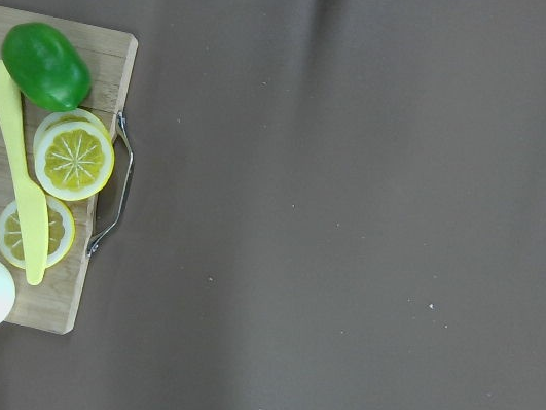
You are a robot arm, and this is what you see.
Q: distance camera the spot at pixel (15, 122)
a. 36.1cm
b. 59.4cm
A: a
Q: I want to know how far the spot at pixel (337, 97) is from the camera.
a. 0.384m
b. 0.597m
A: a
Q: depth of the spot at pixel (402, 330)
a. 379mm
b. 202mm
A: a
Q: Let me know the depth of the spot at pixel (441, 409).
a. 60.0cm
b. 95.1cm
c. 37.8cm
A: c
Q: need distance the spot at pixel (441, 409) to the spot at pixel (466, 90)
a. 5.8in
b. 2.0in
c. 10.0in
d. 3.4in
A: c
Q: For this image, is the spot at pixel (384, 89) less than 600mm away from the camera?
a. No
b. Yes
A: b
